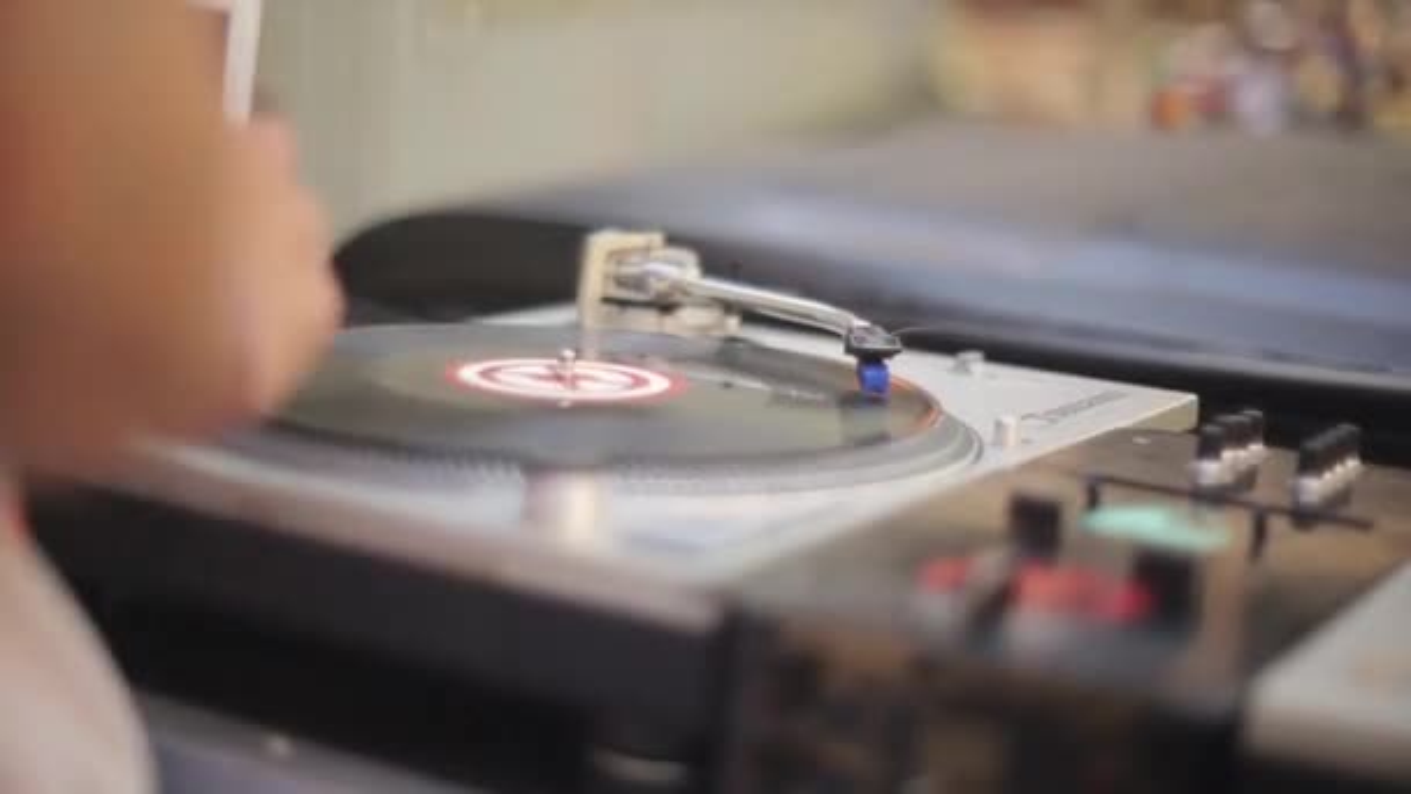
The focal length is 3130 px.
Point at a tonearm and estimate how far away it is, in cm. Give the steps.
Position in the image: (708, 300)
Edges: (581, 268), (899, 351)
Size in the image = √((899 - 581)² + (351 - 268)²) = 329 px
True size ≈ 16.9 cm
Distance from the camera = focal length · true size / size in the image = 3130 · 16.9 / 329 = 160.8 cm
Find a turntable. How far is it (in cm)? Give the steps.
Position in the image: (632, 437)
Edges: (121, 484), (1189, 400)
Size in the image = √((1189 - 121)² + (484 - 400)²) = 1071 px
True size ≈ 45.1 cm
Distance from the camera = focal length · true size / size in the image = 3130 · 45.1 / 1071 = 131.8 cm
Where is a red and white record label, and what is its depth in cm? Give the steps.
Position in the image: (562, 379)
Edges: (451, 374), (676, 386)
Size in the image = √((676 - 451)² + (386 - 374)²) = 225 px
True size ≈ 10.3 cm
Distance from the camera = focal length · true size / size in the image = 3130 · 10.3 / 225 = 143.3 cm
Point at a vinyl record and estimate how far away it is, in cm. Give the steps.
Position in the image: (613, 409)
Edges: (307, 388), (975, 444)
Size in the image = √((975 - 307)² + (444 - 388)²) = 670 px
True size ≈ 29.3 cm
Distance from the camera = focal length · true size / size in the image = 3130 · 29.3 / 670 = 136.9 cm
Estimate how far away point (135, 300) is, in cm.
103.3
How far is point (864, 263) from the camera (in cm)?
183.7
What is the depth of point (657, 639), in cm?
113.5
